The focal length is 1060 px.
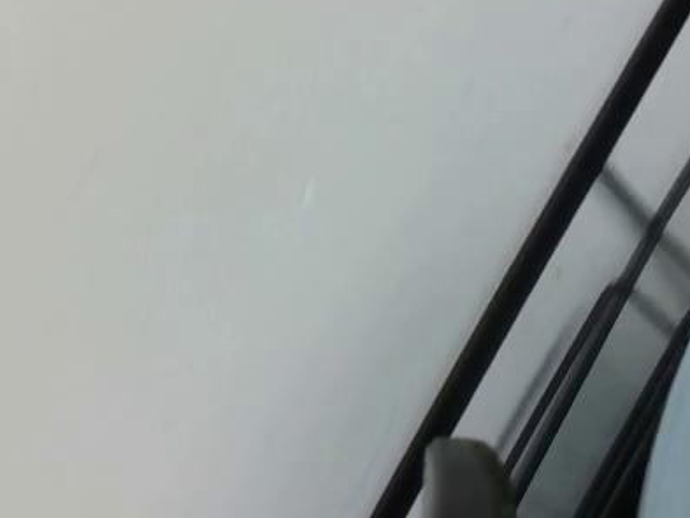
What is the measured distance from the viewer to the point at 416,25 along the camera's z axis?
1.122ft

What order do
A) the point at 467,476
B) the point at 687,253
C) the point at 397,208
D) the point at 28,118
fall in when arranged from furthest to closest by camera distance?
1. the point at 687,253
2. the point at 397,208
3. the point at 28,118
4. the point at 467,476

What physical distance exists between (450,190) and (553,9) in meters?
0.074

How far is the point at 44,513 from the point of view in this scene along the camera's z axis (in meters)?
0.302

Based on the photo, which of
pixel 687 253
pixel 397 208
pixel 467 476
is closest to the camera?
pixel 467 476

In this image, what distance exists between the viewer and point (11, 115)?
0.880 feet

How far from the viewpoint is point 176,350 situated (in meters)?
0.316

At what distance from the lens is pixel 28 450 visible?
0.964 ft

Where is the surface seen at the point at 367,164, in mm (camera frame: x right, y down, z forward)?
(7, -31, 344)

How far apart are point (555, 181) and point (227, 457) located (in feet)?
0.523

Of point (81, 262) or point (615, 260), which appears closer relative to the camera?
point (81, 262)

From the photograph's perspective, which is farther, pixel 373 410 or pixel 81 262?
pixel 373 410

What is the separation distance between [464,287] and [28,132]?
0.568 ft

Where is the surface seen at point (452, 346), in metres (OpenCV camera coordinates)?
(0.039, 0.032, 0.388)

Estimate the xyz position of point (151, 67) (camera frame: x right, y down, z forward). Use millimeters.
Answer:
(-53, -53, 290)

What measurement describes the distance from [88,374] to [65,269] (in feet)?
0.107

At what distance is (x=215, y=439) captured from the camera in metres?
0.333

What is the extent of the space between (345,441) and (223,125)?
12.3 centimetres

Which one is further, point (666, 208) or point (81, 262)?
point (666, 208)

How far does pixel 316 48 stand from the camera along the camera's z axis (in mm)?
321

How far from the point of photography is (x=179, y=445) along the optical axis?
1.068 feet

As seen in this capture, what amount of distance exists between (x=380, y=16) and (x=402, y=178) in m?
0.054

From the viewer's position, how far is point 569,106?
39.3 centimetres
